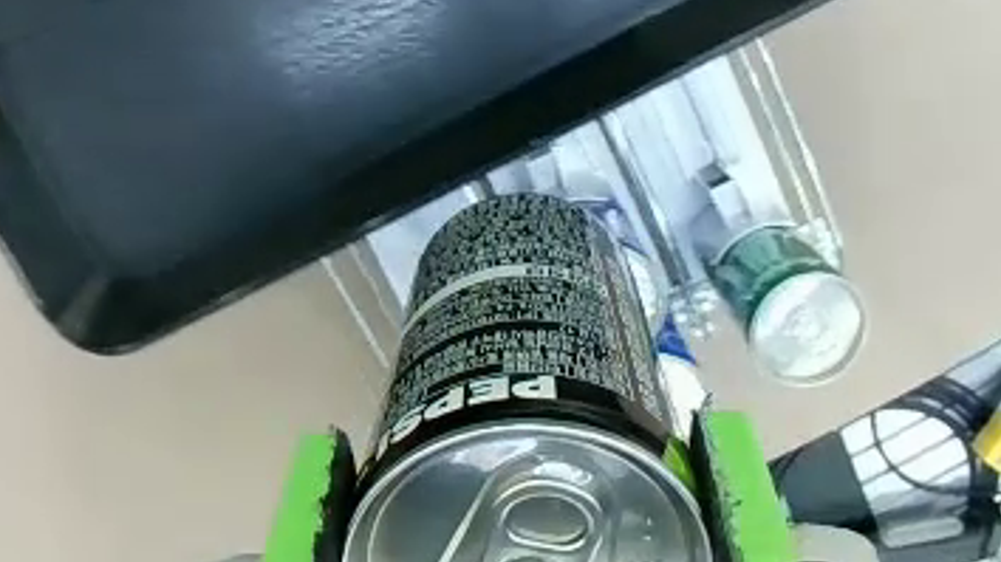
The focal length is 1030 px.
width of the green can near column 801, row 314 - 4.7 centimetres
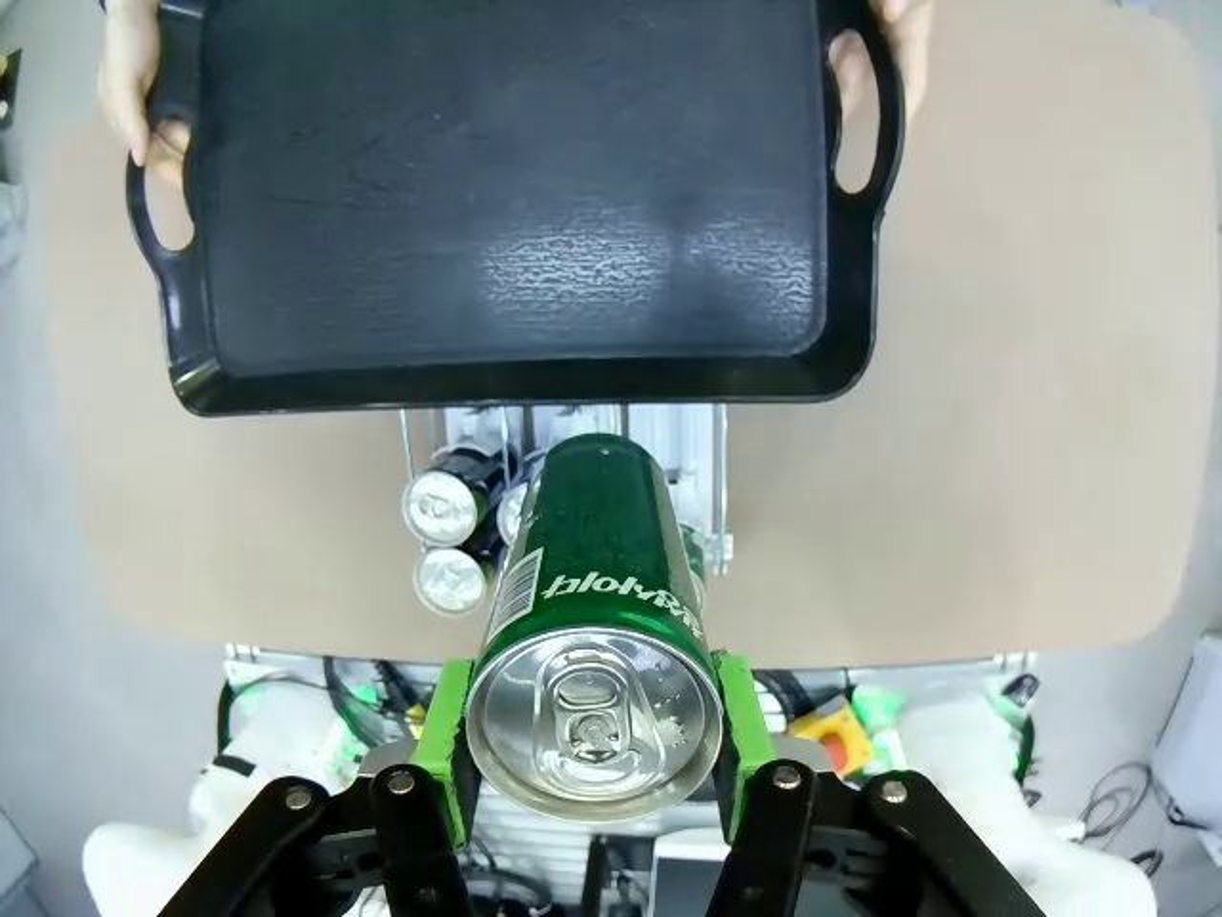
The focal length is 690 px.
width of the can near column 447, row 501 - 4.5 centimetres
